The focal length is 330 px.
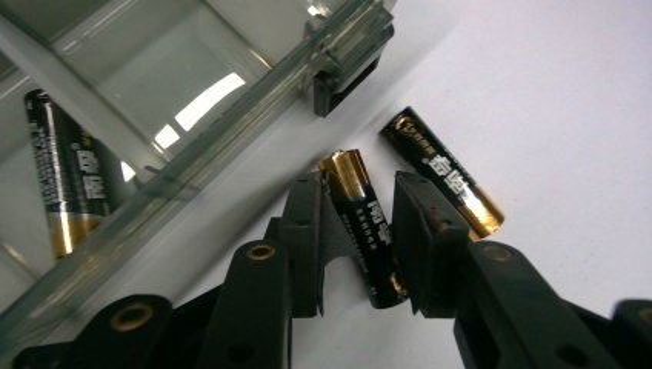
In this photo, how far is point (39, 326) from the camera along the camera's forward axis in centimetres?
7.4

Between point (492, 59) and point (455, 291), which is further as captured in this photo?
point (492, 59)

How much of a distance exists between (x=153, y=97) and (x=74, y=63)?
0.03m

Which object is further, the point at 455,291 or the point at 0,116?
the point at 0,116

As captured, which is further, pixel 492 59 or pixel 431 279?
pixel 492 59

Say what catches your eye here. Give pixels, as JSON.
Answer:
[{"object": "clear compartment box", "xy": [231, 116]}]

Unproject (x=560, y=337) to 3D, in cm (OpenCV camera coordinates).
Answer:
(3.4, 2.2, 4.8)

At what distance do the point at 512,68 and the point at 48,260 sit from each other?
6.72 inches

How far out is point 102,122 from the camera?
0.246 ft

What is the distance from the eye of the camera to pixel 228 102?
10.9 cm

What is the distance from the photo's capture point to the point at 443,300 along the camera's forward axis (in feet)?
0.24

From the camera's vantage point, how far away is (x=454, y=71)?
12.5 cm

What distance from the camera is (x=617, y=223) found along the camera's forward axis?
12.9 centimetres

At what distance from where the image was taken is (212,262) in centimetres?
10.4

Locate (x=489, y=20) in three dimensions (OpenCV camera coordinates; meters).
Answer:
(0.064, -0.064, 0.129)

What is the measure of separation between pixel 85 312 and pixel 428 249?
0.09 meters

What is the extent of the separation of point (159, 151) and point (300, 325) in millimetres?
71

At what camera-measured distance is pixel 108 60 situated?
0.343 ft
